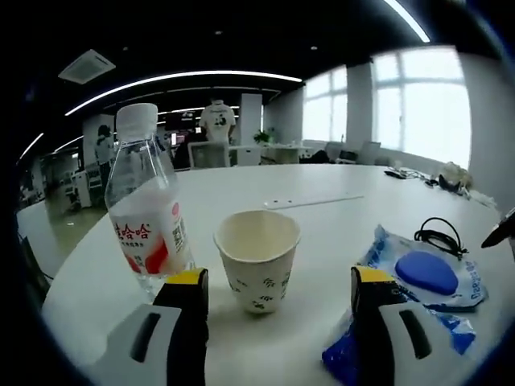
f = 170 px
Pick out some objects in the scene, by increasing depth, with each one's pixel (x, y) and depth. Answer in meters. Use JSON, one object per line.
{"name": "clear plastic water bottle", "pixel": [142, 205], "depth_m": 0.080}
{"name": "white paper cup", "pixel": [257, 248], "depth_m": 0.155}
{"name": "white plastic strip", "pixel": [290, 203], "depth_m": 0.408}
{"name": "office chair", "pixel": [208, 154], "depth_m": 1.691}
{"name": "office chair", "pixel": [368, 153], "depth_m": 1.909}
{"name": "office chair", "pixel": [333, 149], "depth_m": 2.796}
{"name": "green potted plant", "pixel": [261, 137], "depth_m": 3.504}

